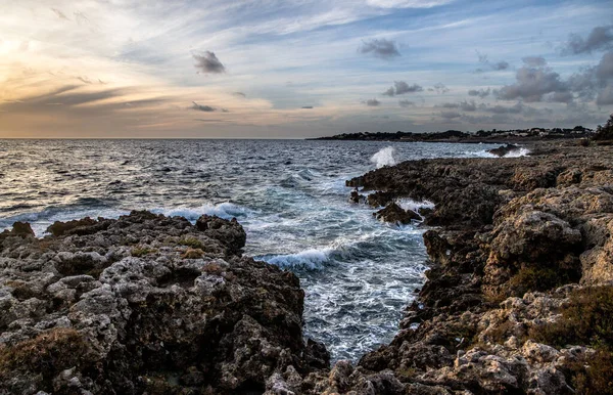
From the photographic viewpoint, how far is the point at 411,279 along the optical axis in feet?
55.9

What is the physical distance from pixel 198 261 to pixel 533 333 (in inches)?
357

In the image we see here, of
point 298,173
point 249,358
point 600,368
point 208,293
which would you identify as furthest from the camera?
point 298,173

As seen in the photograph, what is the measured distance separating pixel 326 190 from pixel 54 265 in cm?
3583

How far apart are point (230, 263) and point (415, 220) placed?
18838mm

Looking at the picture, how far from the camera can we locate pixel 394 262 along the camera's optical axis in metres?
19.6

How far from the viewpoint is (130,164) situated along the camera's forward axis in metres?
77.2

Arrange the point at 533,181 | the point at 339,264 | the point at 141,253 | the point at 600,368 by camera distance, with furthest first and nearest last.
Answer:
1. the point at 533,181
2. the point at 339,264
3. the point at 141,253
4. the point at 600,368

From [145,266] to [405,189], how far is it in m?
30.5

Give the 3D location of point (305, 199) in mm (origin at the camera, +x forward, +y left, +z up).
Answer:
(39656, 55, -164)

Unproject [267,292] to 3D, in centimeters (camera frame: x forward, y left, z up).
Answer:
(1115, 118, -283)

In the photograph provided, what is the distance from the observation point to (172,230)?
17.6 m

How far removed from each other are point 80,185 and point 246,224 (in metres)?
28.0

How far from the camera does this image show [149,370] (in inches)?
326

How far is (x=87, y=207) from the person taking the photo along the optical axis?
32.9m

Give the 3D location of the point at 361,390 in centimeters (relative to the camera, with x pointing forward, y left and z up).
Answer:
(566, -83, -293)

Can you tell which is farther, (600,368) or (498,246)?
(498,246)

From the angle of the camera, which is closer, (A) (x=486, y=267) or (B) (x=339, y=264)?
(A) (x=486, y=267)

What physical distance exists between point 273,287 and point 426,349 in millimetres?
5324

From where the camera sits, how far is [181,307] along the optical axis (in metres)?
9.43

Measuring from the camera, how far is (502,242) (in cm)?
1250

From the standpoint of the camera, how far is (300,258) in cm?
1903

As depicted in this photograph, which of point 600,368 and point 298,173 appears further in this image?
point 298,173
